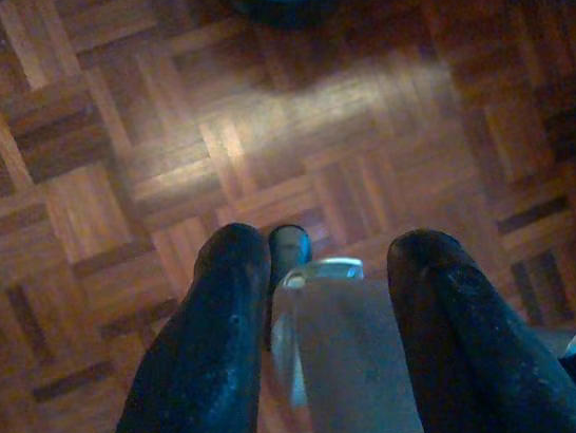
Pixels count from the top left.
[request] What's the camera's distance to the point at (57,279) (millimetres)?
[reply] Approx. 638 mm
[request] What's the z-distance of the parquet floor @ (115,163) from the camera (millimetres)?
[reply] Approx. 637 mm
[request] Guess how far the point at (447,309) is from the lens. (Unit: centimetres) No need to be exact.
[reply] Approx. 7 cm
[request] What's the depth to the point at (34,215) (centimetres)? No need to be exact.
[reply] Approx. 64 cm
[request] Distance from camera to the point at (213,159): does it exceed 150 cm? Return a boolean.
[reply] False
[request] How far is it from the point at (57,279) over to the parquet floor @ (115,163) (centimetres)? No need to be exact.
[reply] Approx. 19 cm
